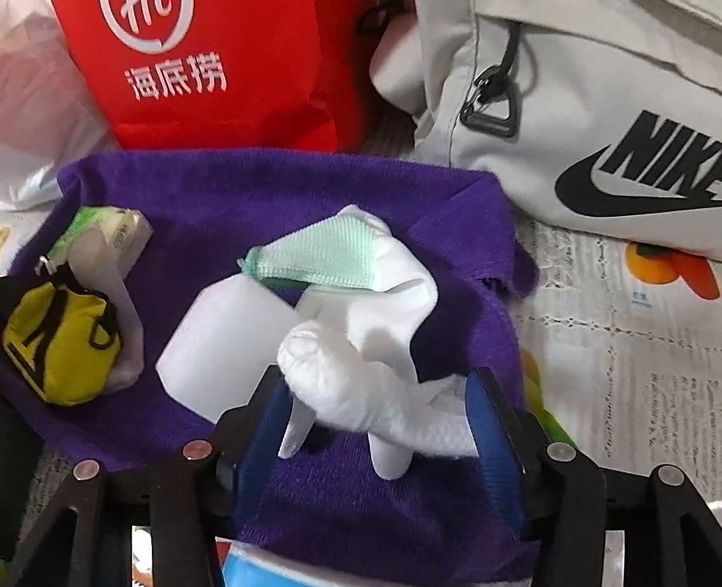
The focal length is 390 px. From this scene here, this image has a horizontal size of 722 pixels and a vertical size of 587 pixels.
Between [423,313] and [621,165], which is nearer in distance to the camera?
[423,313]

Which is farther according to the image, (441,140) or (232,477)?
(441,140)

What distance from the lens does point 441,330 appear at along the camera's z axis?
17.0 cm

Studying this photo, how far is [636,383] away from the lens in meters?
0.171

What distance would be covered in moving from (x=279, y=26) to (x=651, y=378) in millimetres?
286

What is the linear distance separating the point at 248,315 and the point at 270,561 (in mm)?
82

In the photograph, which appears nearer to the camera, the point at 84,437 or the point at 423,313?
the point at 423,313

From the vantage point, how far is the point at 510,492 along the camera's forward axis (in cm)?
6.8

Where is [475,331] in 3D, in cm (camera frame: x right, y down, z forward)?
(4.9, 1.7, 16.3)

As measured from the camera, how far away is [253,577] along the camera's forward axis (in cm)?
9.5

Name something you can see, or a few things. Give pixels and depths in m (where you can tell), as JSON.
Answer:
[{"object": "red paper bag", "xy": [219, 1], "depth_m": 0.165}, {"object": "pale grey Nike bag", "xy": [625, 84], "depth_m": 0.142}, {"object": "crumpled white sock", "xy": [364, 383]}]

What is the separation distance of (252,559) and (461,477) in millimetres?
87

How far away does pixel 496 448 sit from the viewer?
0.081 m

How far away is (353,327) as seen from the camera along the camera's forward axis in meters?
0.151

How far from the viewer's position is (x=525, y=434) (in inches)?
3.09

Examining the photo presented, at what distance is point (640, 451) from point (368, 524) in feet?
0.461

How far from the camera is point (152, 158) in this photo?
0.259m

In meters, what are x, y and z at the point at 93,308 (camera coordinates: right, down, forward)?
(-0.154, 0.010, 0.187)
